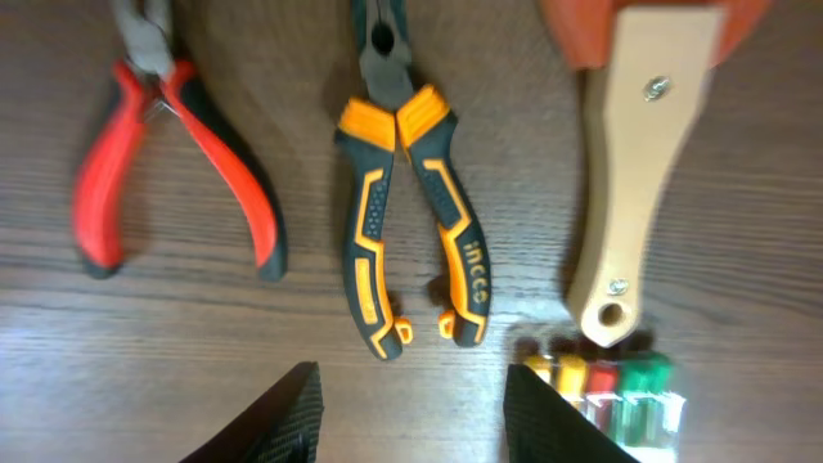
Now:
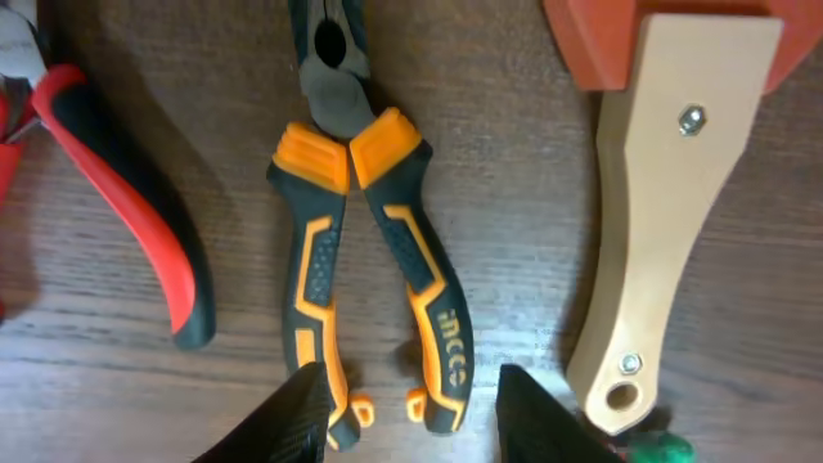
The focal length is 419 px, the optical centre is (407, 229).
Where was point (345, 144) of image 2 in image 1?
[393, 113]
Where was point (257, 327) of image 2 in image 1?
[320, 265]
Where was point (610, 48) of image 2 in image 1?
[591, 35]
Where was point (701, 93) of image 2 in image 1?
[663, 67]
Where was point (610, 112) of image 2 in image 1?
[593, 85]
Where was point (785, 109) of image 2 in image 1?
[734, 80]
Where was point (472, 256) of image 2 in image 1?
[489, 204]
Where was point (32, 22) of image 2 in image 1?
[164, 29]
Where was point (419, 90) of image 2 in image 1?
[446, 72]
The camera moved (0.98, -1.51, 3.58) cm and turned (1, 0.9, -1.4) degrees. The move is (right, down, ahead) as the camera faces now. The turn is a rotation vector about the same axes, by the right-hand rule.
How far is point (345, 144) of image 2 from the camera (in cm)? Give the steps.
Match in image 1: (393, 113)
Lens distortion: small
With the camera's turn undone = (393, 113) rotated by (-1, -0.9, 1.4) degrees = (389, 120)
Shift in x = 389 - 345 = 44 px
Pixels from centre = 389 - 407 = -18 px
Depth = (focal length * move right - pixels from centre * move ahead) / shift = (419 * 0.98 - (-18) * 3.58) / 44 = (410.62 - (-64.44)) / 44 = 475.06 / 44 = 10.8 cm
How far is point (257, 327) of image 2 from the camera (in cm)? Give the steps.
Match in image 1: (320, 265)
Lens distortion: small
With the camera's turn undone = (320, 265) rotated by (-1, -0.9, 1.4) degrees = (312, 270)
Shift in y = 270 - 327 = -57 px
Pixels from centre = 270 - 229 = 41 px
Depth = (focal length * move down - pixels from centre * move ahead) / shift = (419 * (-1.51) - 41 * 3.58) / (-57) = (-632.69 - 146.78) / (-57) = -779.47 / (-57) = 13.7 cm
